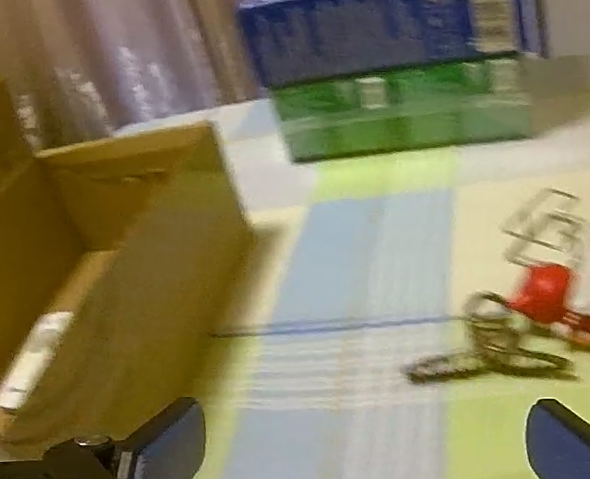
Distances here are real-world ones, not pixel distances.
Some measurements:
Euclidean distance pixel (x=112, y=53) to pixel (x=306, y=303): 1520 millimetres
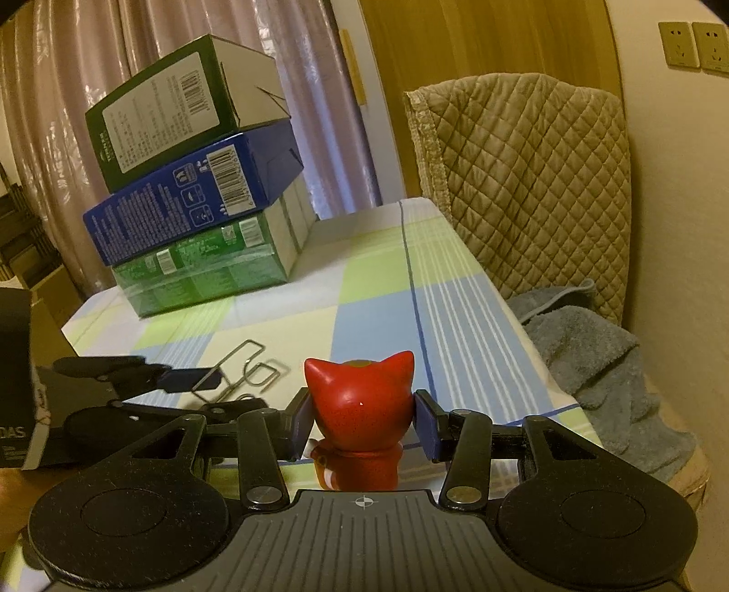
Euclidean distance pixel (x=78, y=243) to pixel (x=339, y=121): 1518 millimetres
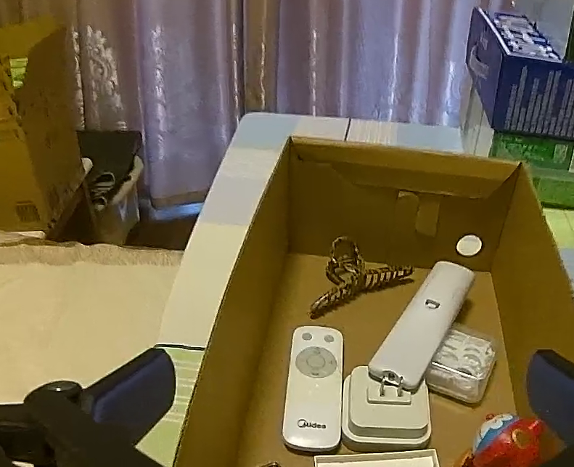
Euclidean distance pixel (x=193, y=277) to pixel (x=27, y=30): 870 millimetres
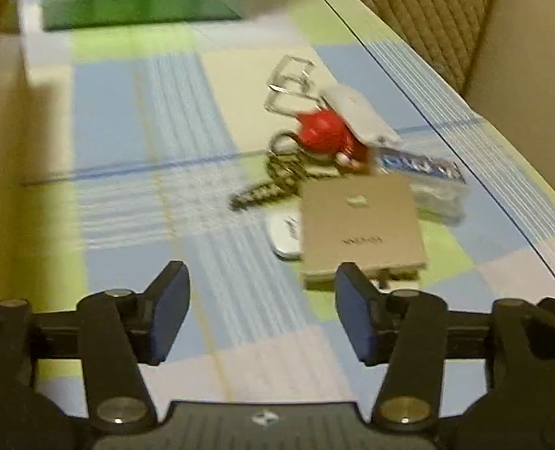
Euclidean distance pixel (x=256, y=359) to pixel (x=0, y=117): 238 millimetres
